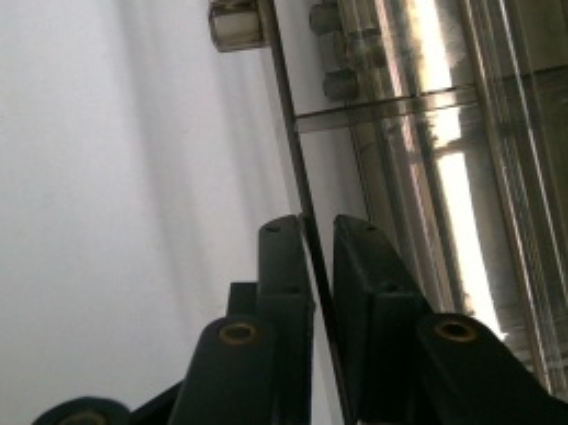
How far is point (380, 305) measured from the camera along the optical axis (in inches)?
2.94

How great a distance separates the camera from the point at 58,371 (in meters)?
0.19

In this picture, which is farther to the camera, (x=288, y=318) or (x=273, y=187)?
(x=273, y=187)

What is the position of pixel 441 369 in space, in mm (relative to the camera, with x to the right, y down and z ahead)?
(21, 21, 62)

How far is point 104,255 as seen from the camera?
0.618 ft

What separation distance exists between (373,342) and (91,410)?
42mm

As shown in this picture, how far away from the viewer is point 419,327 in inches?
2.80

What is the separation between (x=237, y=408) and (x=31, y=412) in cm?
17.3

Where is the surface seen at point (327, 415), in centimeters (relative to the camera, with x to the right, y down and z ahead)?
(1.8, 8.3, 19.3)

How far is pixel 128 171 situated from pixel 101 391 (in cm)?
8.8

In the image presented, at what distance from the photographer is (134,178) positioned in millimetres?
190

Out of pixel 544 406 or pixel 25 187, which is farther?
pixel 25 187

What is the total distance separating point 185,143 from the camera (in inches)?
7.53

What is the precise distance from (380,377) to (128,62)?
6.41 inches

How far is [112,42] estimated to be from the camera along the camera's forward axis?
190mm

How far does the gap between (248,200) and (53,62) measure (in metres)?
0.10

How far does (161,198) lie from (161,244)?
18 millimetres

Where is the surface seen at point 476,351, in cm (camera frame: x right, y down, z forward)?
(2.6, 1.9, 6.5)

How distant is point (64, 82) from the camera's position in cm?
18.8

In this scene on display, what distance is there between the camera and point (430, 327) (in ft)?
0.23
